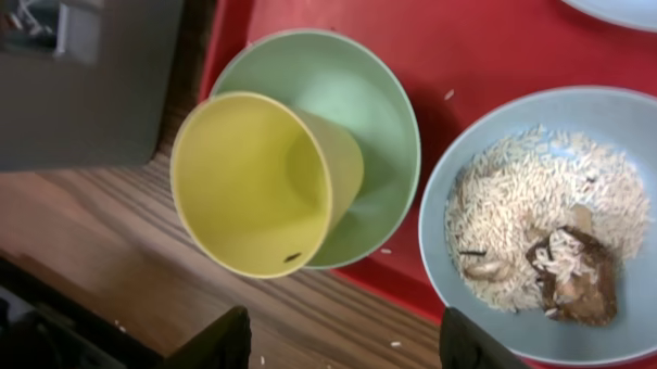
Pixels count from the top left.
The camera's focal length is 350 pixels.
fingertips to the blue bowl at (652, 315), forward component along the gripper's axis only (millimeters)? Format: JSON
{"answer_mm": 46}
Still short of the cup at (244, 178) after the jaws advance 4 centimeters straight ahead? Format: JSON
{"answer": true}
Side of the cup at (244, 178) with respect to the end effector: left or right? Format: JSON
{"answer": "left"}
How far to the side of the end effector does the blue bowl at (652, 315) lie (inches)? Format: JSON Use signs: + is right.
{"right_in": 5.3}
